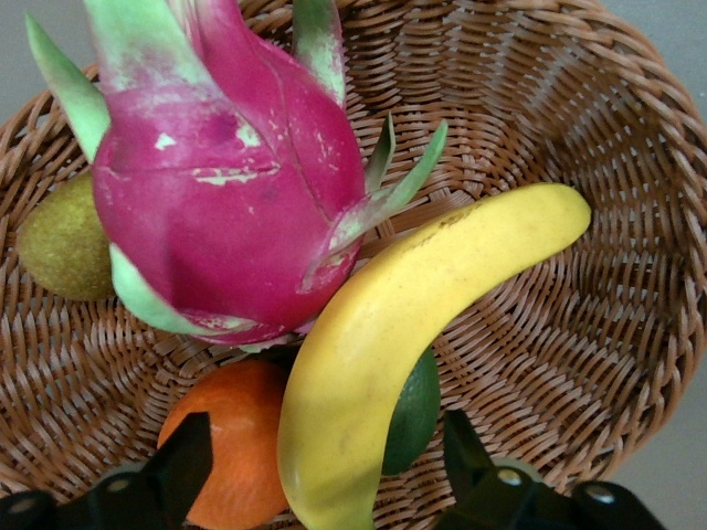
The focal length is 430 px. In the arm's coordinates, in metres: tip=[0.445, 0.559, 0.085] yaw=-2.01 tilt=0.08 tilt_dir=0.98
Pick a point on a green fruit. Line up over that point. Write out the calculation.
Green fruit: at (62, 242)
Spot straight below the gripper: (328, 422)
Gap right in the picture ≈ -0.110 m
Gap up in the picture ≈ 0.070 m
Picture right, in the arm's axes = (cos(yaw), sin(yaw)) = (cos(-2.01), sin(-2.01)) = (-0.425, -0.905)
Picture up, in the arm's axes = (-sin(yaw), cos(yaw)) = (0.905, -0.425)
Move = gap right × picture right + gap up × picture up = -0.110 × (-0.425, -0.905) + 0.070 × (0.905, -0.425) = (0.110, 0.070) m
New position = tip + move = (0.445, 0.559) + (0.110, 0.070) = (0.555, 0.629) m
Distance to move = √(0.110² + 0.070²) = 0.130 m
Lined up before the move (within 0.02 m)? 0.130 ≥ 0.02, so no
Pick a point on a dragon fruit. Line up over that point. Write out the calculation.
Dragon fruit: at (236, 195)
Spot straight below the gripper: (328, 422)
Gap right in the picture ≈ -0.019 m
Gap up in the picture ≈ 0.084 m
Picture right, in the arm's axes = (cos(yaw), sin(yaw)) = (cos(-2.01), sin(-2.01)) = (-0.425, -0.905)
Picture up, in the arm's axes = (-sin(yaw), cos(yaw)) = (0.905, -0.425)
Move = gap right × picture right + gap up × picture up = -0.019 × (-0.425, -0.905) + 0.084 × (0.905, -0.425) = (0.084, -0.019) m
New position = tip + move = (0.445, 0.559) + (0.084, -0.019) = (0.529, 0.540) m
Distance to move = √(0.084² + (-0.019)²) = 0.086 m
Lined up before the move (within 0.02 m)? 0.086 ≥ 0.02, so no
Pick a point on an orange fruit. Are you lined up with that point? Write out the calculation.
Orange fruit: at (241, 496)
Spot straight below the gripper: (328, 422)
Gap right in the picture ≈ -0.036 m
Gap up in the picture ≈ -0.032 m
Picture right, in the arm's axes = (cos(yaw), sin(yaw)) = (cos(-2.01), sin(-2.01)) = (-0.425, -0.905)
Picture up, in the arm's axes = (-sin(yaw), cos(yaw)) = (0.905, -0.425)
Move = gap right × picture right + gap up × picture up = -0.036 × (-0.425, -0.905) + (-0.032) × (0.905, -0.425) = (-0.014, 0.046) m
New position = tip + move = (0.445, 0.559) + (-0.014, 0.046) = (0.431, 0.605) m
Distance to move = √((-0.014)² + 0.046²) = 0.048 m
Lined up (within 0.02 m)? 0.048 ≥ 0.02, so no
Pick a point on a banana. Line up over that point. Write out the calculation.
Banana: at (359, 352)
Spot straight below the gripper: (328, 422)
Gap right in the picture ≈ 0.014 m
Gap up in the picture ≈ 0.034 m
Picture right, in the arm's axes = (cos(yaw), sin(yaw)) = (cos(-2.01), sin(-2.01)) = (-0.425, -0.905)
Picture up, in the arm's axes = (-sin(yaw), cos(yaw)) = (0.905, -0.425)
Move = gap right × picture right + gap up × picture up = 0.014 × (-0.425, -0.905) + 0.034 × (0.905, -0.425) = (0.025, -0.027) m
New position = tip + move = (0.445, 0.559) + (0.025, -0.027) = (0.470, 0.532) m
Distance to move = √(0.025² + (-0.027)²) = 0.037 m
Lined up before the move (within 0.02 m)? 0.037 ≥ 0.02, so no
